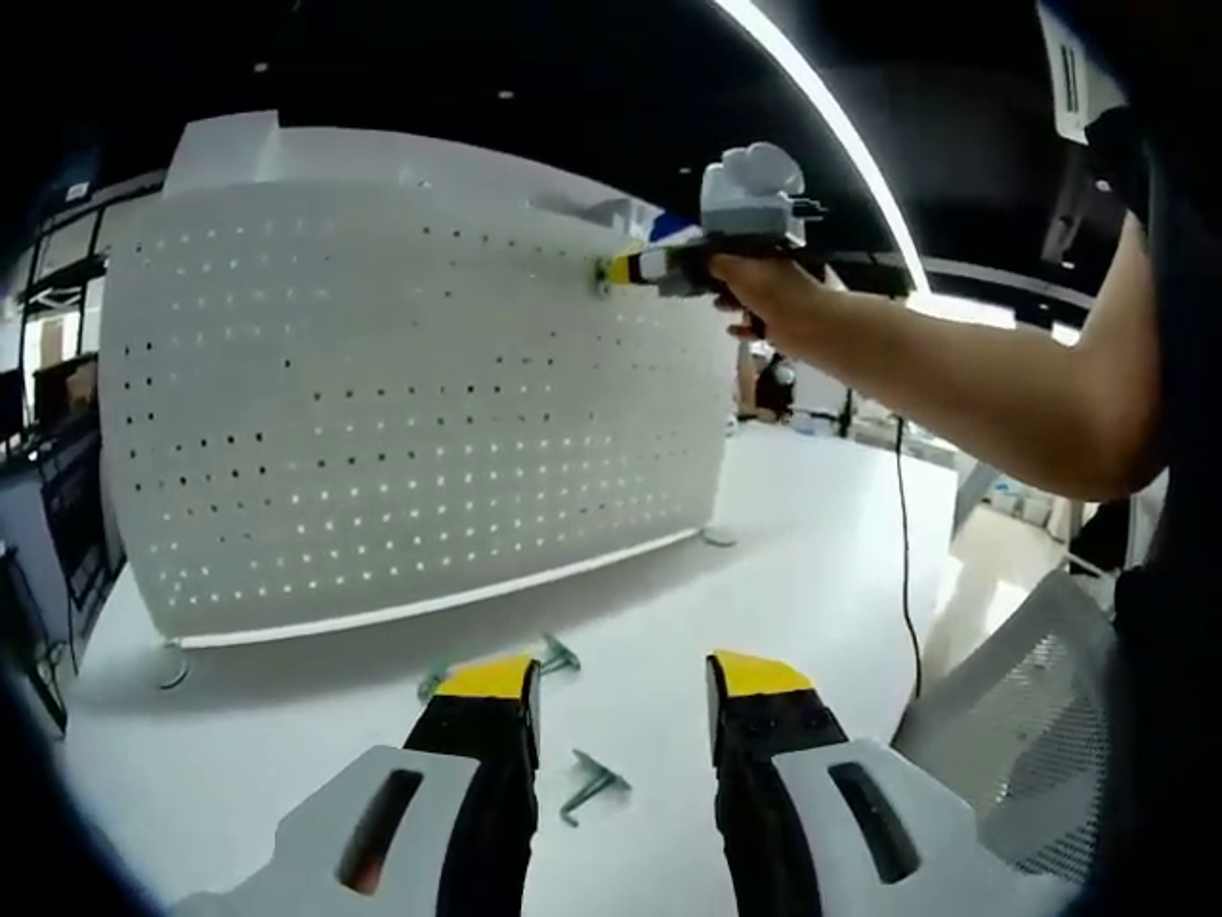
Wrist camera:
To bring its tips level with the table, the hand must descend 0.160 m.
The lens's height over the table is 0.243 m.
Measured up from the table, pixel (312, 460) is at 0.157 m.
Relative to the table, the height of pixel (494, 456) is 0.145 m.
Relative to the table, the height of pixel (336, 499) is 0.124 m.
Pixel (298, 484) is 0.139 m above the table.
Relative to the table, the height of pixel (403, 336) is 0.248 m.
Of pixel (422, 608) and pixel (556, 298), pixel (556, 298) is higher.
